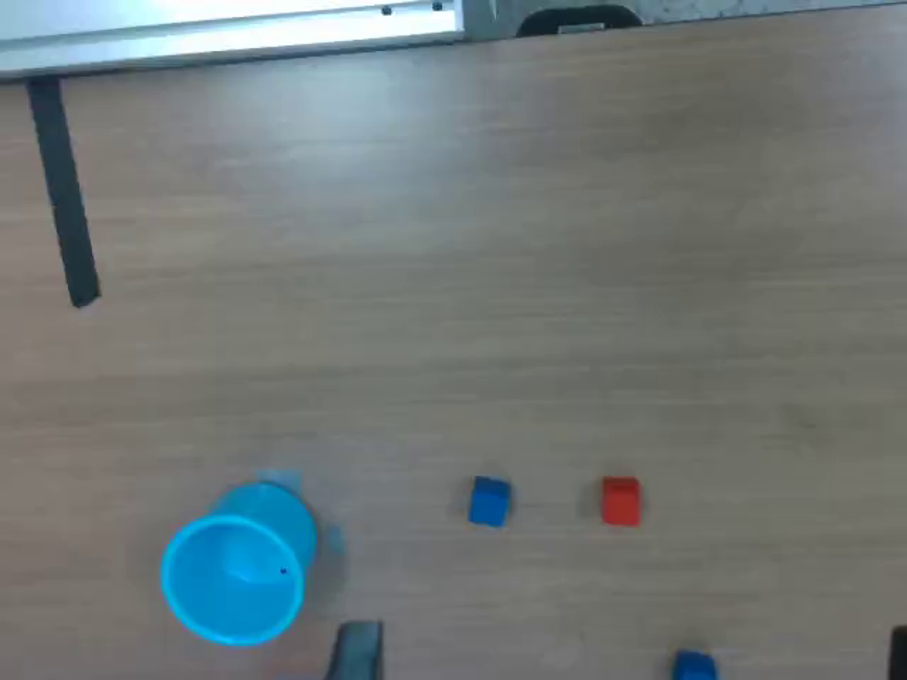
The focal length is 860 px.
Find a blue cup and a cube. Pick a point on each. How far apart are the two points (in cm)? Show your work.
Blue cup: at (234, 567), depth ≈ 67.1 cm
Cube: at (489, 503), depth ≈ 61.4 cm
Gap in the image plane ≈ 20.3 cm
Depth gap = 67.1 − 61.4 = 5.7 cm
Distance = √(gap in the image plane² + depth gap²) = √(20.3² + 5.7²) = 21.1 cm
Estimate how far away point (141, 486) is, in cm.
66.4
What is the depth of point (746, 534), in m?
0.633
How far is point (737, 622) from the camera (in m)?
0.653
